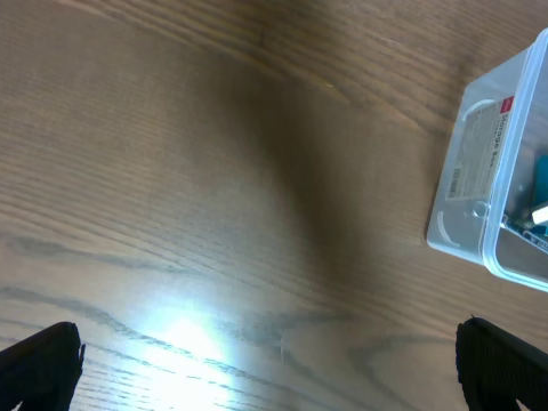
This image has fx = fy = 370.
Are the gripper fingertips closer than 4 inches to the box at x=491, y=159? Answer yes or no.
no

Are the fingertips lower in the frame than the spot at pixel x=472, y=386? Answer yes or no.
no

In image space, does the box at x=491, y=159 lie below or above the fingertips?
above

